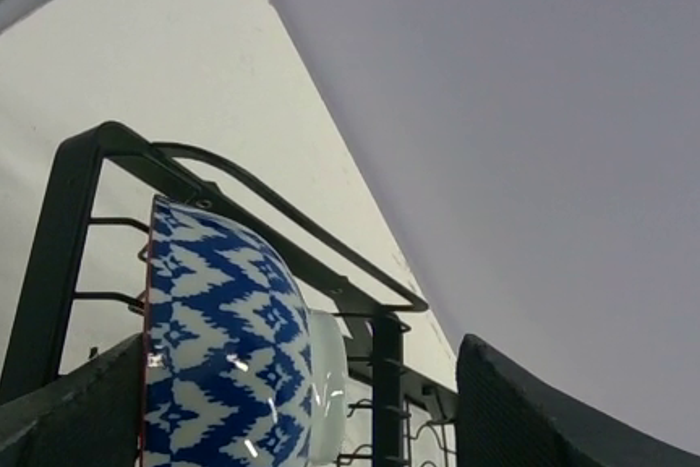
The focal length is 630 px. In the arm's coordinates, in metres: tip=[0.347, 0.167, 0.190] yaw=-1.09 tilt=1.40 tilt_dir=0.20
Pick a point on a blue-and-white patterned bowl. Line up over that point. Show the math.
Blue-and-white patterned bowl: at (229, 386)
Where the gripper would land: (287, 375)
Gap right in the image: about -0.013 m
Gap up in the image: about -0.004 m
Image right, in the arm's axes = (cos(yaw), sin(yaw)) = (cos(-1.09), sin(-1.09)) = (0.462, -0.887)
Image up, in the arm's axes = (-sin(yaw), cos(yaw)) = (0.887, 0.462)
Move = gap right * image right + gap up * image up = -0.013 * (0.462, -0.887) + (-0.004) * (0.887, 0.462) = (-0.010, 0.010) m
Target = tip + move = (0.347, 0.167) + (-0.010, 0.010) = (0.337, 0.177) m
Distance to move = sqrt((-0.010)^2 + 0.010^2) = 0.014 m
Lined up before the move (within 0.02 m)? 0.014 < 0.02, so yes
